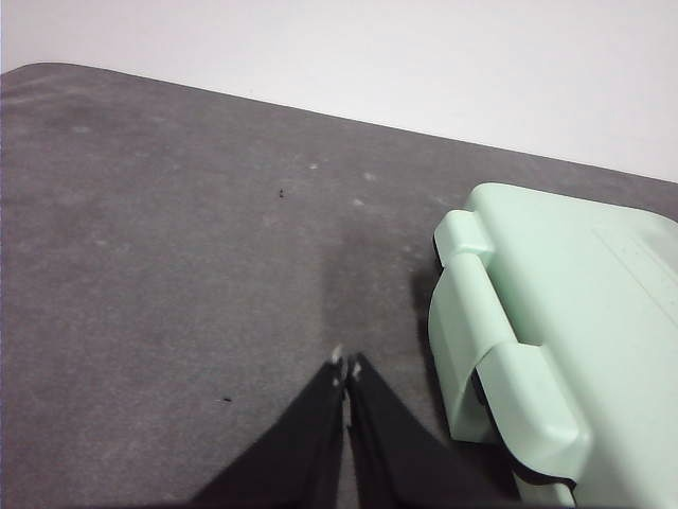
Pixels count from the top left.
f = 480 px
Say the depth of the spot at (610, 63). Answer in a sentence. Measured from the camera, the spot at (610, 63) is 0.667 meters away.
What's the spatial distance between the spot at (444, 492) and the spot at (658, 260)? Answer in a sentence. As the crow flies, the spot at (444, 492) to the spot at (658, 260) is 0.285 meters.
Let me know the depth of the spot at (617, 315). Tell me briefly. The spot at (617, 315) is at a depth of 0.230 meters.
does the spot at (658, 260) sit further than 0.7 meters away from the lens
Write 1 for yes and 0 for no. 0
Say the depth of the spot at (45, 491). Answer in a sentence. Relative to the camera, the spot at (45, 491) sits at a depth of 0.195 meters.
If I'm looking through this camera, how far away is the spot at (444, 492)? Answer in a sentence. From where the picture was taken, the spot at (444, 492) is about 0.067 meters away.
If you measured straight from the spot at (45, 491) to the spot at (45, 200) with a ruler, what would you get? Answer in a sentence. The direct distance between the spot at (45, 491) and the spot at (45, 200) works out to 0.242 meters.
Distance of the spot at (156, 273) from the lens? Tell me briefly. The scene depth at the spot at (156, 273) is 0.322 meters.
